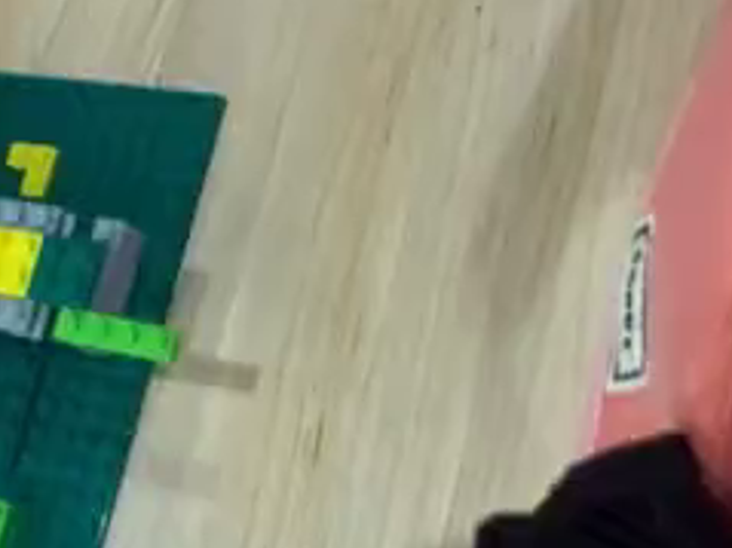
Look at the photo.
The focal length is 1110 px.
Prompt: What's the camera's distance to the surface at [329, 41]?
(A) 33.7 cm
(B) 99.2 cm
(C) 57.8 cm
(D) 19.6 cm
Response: A

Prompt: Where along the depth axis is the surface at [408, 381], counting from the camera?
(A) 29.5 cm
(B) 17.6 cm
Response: A

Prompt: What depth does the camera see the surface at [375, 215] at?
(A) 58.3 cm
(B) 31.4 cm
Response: B

